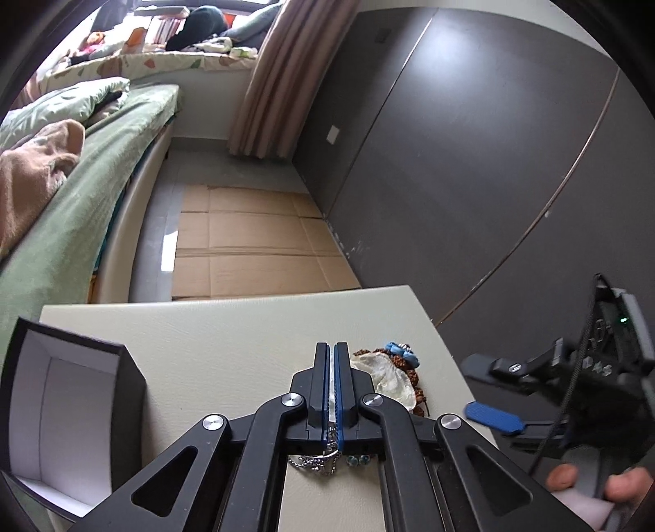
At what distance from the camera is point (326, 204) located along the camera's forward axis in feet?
3.954

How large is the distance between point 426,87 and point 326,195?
2.364 ft

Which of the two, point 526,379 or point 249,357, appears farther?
point 249,357

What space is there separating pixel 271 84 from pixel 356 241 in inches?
38.48

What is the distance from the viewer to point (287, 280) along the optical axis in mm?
869

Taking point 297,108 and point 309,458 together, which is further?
point 297,108

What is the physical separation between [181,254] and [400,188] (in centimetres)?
78.2

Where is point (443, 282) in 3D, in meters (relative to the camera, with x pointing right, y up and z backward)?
(0.324, 0.007, -0.664)

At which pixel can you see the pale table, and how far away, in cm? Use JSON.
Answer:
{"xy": [229, 327], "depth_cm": 20.3}

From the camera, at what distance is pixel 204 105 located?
1048 millimetres

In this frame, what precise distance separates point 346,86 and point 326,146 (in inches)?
14.01

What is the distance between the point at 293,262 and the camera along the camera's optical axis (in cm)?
94.0

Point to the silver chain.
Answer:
[319, 460]

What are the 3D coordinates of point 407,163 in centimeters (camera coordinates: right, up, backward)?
(26.0, 40.1, -74.3)

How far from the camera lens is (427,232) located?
70.5 centimetres

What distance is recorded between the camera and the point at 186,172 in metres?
1.082

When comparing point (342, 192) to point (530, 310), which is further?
point (342, 192)

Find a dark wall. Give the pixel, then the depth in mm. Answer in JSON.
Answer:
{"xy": [470, 163], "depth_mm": 546}

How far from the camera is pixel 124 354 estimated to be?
0.101 m

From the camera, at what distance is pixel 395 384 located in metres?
0.183
